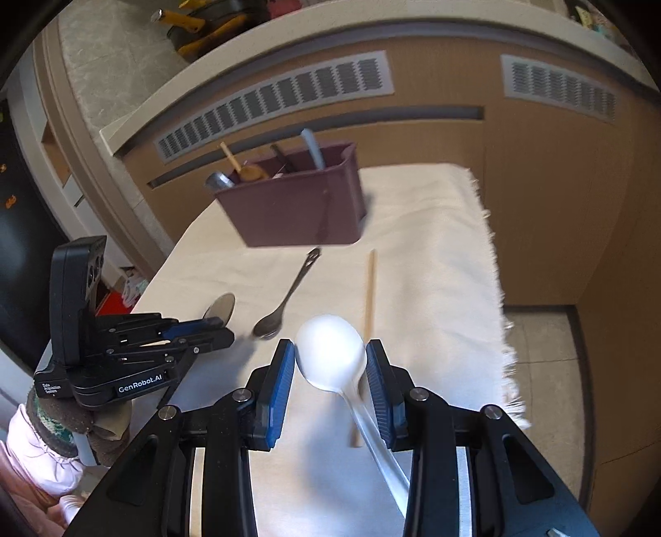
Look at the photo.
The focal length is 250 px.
Q1. Which would the camera see as farther away: pixel (461, 301) or pixel (165, 130)?
A1. pixel (165, 130)

Q2. What depth would a depth sensor at the camera report for pixel (395, 182) (inches)?
A2. 14.8 in

Q3. Tell me the distance from the camera to pixel (315, 391). I need it in inches.
A3. 7.6 in

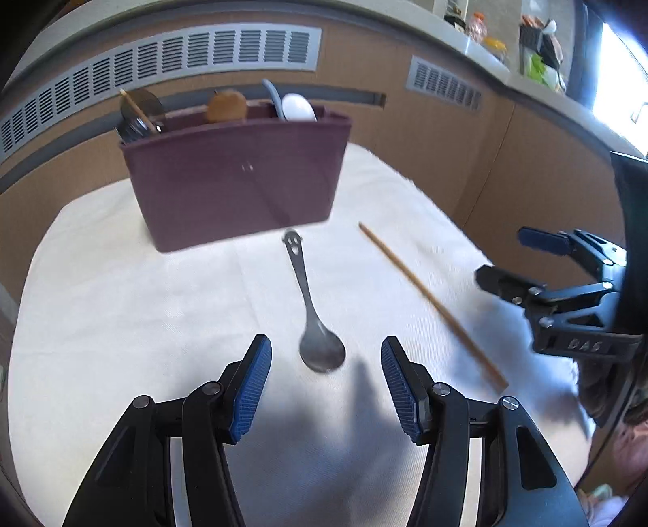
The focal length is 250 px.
Q4. Which would the camera see as farther away: pixel (447, 181) or pixel (229, 393)?
A4. pixel (447, 181)

Q5. What depth would a depth sensor at the camera report for pixel (288, 238) (inches)?
A5. 8.7 in

Q6. Tell me the distance from the camera to pixel (361, 264). I need it in inches.
A6. 8.3 in

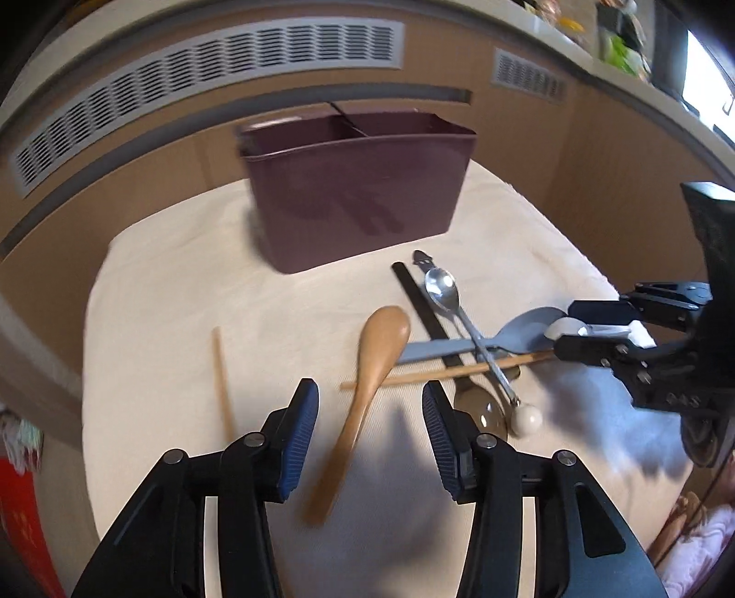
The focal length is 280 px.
Q7. Which would the camera see as farther away: pixel (602, 206) or pixel (286, 447)?
A7. pixel (602, 206)

Q8. What depth would a depth sensor at the camera report for pixel (152, 160) (inches)?
A8. 9.6 in

Q9. Tell me the distance from the camera to pixel (556, 331). I need it in inches.
A9. 6.1 in

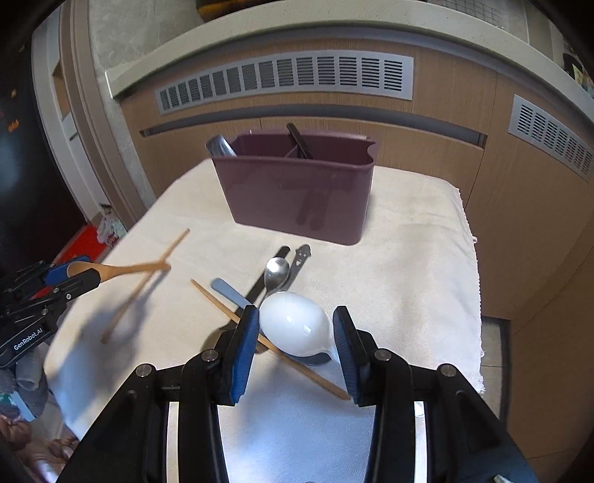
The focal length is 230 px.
Q10. Which would the camera see as farther away: pixel (454, 290) or pixel (485, 229)?
A10. pixel (485, 229)

Q11. What depth would a depth sensor at the camera report for pixel (331, 297) (inches)?
A11. 8.6 in

Q12. Tell me the distance from the camera to pixel (301, 122). I need it in inches.
A12. 15.1 in

